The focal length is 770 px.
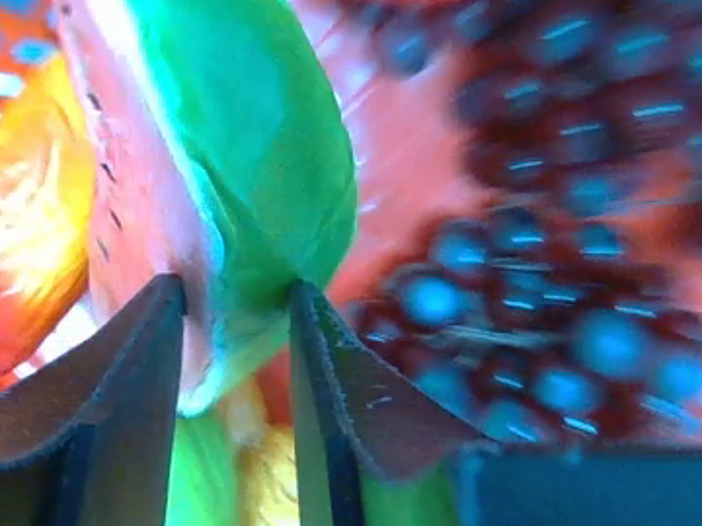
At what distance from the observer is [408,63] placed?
0.256 meters

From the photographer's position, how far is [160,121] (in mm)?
121

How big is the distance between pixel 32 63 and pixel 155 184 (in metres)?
0.115

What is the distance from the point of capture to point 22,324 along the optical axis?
0.233 meters

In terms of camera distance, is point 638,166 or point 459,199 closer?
point 638,166

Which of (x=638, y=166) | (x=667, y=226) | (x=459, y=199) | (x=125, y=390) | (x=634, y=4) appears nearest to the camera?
(x=125, y=390)

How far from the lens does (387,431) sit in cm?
7.8

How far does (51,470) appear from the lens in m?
0.070

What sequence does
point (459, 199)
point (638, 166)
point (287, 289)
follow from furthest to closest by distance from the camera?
point (459, 199) → point (638, 166) → point (287, 289)

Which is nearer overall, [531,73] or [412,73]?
[531,73]

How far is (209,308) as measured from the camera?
0.144m

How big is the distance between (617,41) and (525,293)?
82 mm

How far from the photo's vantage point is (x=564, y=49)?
0.747 feet

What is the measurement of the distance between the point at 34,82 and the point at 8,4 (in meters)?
0.053

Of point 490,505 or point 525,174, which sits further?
point 525,174

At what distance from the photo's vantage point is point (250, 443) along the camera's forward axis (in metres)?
0.267

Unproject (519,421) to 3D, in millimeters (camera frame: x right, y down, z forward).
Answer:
(52, 50, 252)

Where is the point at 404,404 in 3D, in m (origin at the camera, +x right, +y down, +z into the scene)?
(0.006, 0.016, 0.088)

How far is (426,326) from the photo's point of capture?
0.256 metres

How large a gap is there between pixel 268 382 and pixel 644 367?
0.414 ft

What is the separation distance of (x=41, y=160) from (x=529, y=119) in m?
0.149

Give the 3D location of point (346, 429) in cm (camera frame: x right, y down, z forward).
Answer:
(-0.1, 1.7, 8.0)

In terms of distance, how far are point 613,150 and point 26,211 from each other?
0.581 feet
